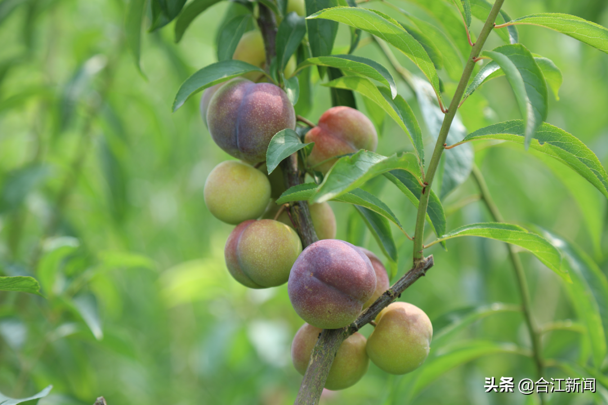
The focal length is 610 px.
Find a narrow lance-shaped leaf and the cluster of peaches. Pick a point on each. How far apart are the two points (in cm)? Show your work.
Narrow lance-shaped leaf: at (514, 239), depth ≈ 30.5 cm
Cluster of peaches: at (278, 243), depth ≈ 31.1 cm
Offset in the image plane ≈ 11.9 cm
Depth offset = 31.1 − 30.5 = 0.6 cm
Straight-line distance = √(offset in the image plane² + depth offset²) = √(11.9² + 0.6²) = 11.9 cm
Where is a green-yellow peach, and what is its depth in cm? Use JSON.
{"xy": [261, 253], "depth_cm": 30.9}
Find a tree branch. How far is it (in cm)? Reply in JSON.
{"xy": [340, 335], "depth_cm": 29.2}
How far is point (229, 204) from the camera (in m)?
0.329
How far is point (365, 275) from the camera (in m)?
0.284
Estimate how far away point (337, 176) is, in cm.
24.6
